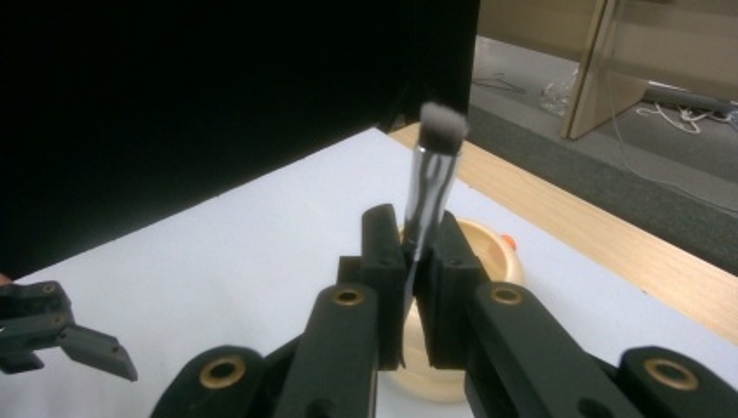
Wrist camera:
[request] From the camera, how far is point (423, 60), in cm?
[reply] about 134 centimeters
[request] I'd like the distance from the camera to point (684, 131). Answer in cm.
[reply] about 174 centimeters
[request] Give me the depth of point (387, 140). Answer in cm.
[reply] about 55 centimeters
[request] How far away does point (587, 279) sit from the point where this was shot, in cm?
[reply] about 34 centimeters
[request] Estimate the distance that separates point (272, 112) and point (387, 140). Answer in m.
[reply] about 0.62 meters
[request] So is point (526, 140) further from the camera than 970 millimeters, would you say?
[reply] yes
